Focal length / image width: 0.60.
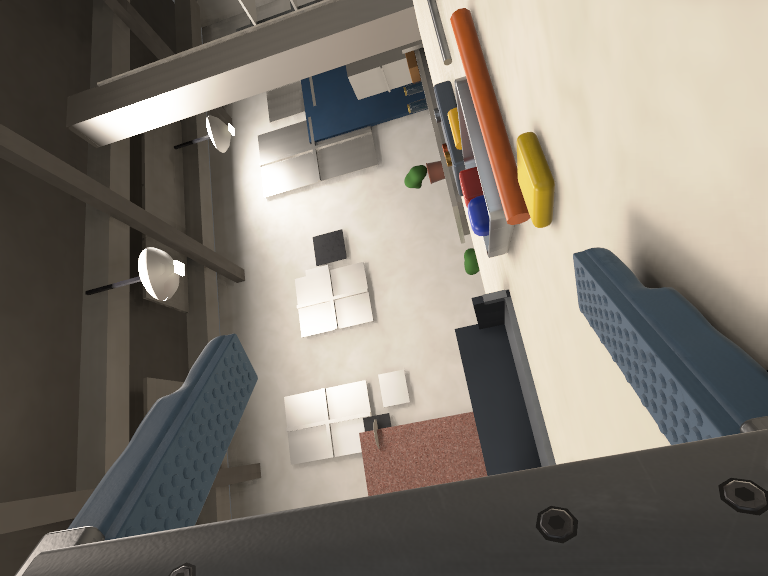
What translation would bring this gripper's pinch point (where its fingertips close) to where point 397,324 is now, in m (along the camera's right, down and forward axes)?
(0.150, 0.412, 5.298)

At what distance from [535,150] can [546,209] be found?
28mm

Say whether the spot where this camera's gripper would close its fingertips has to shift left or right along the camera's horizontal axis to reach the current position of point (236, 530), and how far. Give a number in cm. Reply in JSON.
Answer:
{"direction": "left", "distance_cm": 2.8}

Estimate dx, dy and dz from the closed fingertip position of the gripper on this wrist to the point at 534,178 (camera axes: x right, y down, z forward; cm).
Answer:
(6.2, -6.0, 5.9)

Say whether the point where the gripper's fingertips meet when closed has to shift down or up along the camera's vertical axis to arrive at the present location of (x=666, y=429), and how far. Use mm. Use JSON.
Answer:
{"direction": "down", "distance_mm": 19}

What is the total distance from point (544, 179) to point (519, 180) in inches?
1.47

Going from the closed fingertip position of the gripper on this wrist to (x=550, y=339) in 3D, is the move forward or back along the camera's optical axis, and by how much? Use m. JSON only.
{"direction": "forward", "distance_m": 0.195}

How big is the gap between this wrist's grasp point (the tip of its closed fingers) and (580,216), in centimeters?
8.6

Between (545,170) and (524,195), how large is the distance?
30mm

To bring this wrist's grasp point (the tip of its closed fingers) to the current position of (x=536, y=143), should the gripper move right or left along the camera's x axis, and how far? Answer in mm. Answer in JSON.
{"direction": "right", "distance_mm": 66}

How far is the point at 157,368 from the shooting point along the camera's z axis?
17.345ft

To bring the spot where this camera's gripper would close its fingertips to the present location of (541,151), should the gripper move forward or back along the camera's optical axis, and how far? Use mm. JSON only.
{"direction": "forward", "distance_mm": 65}

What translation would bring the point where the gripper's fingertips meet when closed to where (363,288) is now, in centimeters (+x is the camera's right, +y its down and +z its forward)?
(-25.0, -0.5, 545.7)

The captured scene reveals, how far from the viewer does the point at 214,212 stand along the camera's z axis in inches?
256.54

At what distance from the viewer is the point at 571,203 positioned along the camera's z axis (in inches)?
7.61

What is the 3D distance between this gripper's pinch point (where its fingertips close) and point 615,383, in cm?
10.1

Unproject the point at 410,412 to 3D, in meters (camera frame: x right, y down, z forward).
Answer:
(0.289, 1.359, 5.146)

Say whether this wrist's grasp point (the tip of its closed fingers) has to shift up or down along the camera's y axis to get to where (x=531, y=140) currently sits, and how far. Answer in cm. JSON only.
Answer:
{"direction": "up", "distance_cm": 8.0}

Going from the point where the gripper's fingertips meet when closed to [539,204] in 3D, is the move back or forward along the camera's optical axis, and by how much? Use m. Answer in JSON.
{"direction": "forward", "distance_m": 0.067}

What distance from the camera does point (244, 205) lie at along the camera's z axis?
21.087 feet
